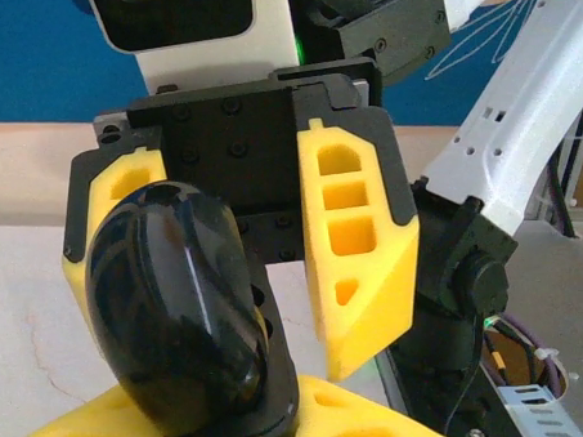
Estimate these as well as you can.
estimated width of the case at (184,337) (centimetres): 2.2
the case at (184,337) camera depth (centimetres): 6.1
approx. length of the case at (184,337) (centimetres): 3.4
